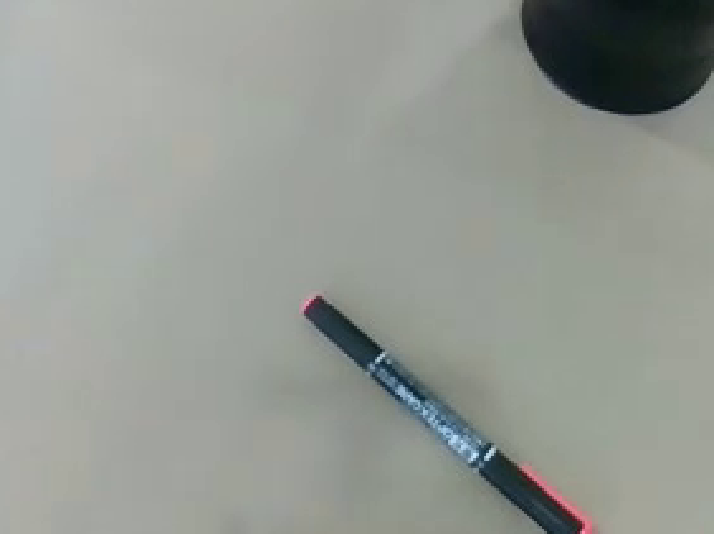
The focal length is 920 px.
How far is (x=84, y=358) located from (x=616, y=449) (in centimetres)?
20.5

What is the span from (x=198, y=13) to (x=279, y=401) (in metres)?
0.167

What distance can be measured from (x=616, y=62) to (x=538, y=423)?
135 millimetres

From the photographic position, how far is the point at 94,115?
14.56 inches

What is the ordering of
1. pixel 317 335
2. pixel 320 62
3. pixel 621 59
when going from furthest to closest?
1. pixel 320 62
2. pixel 317 335
3. pixel 621 59

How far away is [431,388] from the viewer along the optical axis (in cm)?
33.4

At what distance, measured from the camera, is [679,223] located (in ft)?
1.124

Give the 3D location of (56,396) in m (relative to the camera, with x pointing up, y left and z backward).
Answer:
(-0.048, 0.117, -0.343)

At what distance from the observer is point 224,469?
0.332m

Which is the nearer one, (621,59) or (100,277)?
(621,59)

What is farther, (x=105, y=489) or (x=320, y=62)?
(x=320, y=62)

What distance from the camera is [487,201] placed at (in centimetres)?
35.0

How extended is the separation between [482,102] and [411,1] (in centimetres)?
5.4

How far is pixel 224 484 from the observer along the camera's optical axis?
1.085 feet

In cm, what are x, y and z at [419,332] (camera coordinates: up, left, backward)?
(-2.4, -2.3, -33.9)

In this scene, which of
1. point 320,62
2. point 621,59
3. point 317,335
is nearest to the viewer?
point 621,59

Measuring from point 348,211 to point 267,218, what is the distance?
31 millimetres

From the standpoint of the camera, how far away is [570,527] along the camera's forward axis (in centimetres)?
30.9

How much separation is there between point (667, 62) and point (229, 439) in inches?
8.31

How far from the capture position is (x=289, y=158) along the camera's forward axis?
35.9 centimetres

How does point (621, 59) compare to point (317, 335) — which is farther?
point (317, 335)

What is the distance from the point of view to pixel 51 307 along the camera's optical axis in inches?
13.85

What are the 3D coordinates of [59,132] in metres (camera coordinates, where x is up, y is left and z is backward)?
(0.058, 0.123, -0.369)
